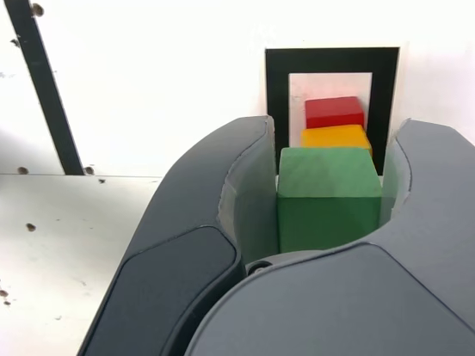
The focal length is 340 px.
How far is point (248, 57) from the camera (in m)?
0.250
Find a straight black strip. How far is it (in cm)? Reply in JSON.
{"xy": [18, 5], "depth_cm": 24.5}
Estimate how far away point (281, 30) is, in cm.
24.0
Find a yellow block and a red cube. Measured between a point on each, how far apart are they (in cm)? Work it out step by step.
Yellow block: pixel (342, 136), depth ≈ 21.6 cm
Red cube: pixel (330, 111), depth ≈ 23.3 cm
Offset across the image ≈ 1.9 cm
Depth offset = 23.3 − 21.6 = 1.7 cm
Distance = √(offset across the image² + depth offset²) = √(1.9² + 1.7²) = 2.5 cm
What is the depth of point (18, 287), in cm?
37.5
